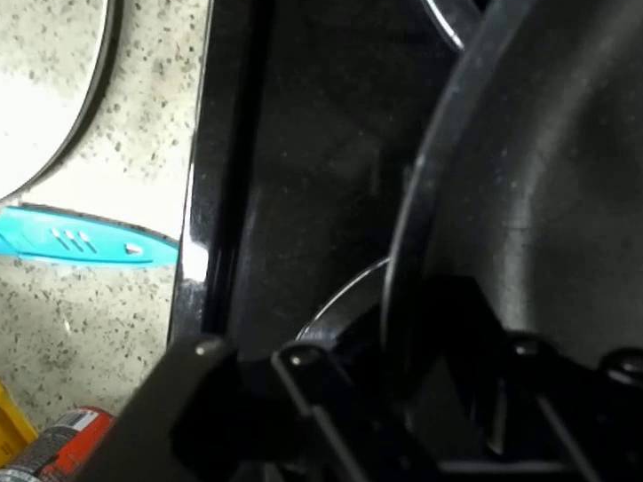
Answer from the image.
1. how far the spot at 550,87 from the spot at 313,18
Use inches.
Roughly 4.0 inches in a straight line.
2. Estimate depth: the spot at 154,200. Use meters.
The spot at 154,200 sits about 0.319 meters away.
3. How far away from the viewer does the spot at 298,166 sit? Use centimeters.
Around 24.6 centimeters.
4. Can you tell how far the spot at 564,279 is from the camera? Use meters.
Around 0.175 meters.
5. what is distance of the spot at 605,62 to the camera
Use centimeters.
Maybe 15.6 centimeters.
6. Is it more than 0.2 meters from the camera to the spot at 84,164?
yes
